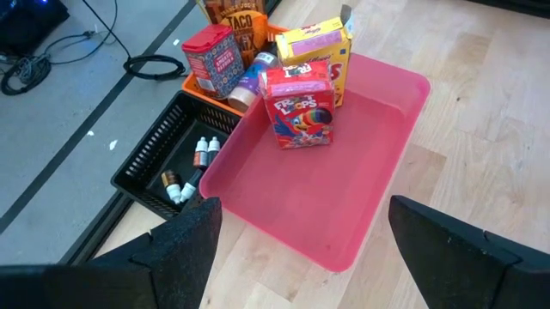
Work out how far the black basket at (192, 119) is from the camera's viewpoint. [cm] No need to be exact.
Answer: About 42 centimeters.
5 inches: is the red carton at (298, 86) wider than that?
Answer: No.
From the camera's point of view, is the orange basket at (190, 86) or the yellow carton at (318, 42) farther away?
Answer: The orange basket.
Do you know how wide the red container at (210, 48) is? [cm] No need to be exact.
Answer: About 7 centimeters.
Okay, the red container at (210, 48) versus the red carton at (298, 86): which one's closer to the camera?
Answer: The red carton.
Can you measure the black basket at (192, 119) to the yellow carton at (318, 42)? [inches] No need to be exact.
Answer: About 9 inches.
